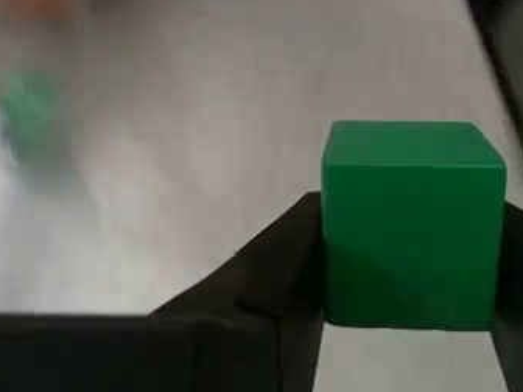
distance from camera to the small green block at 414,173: 0.079 metres
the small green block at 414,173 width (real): 0.029 metres
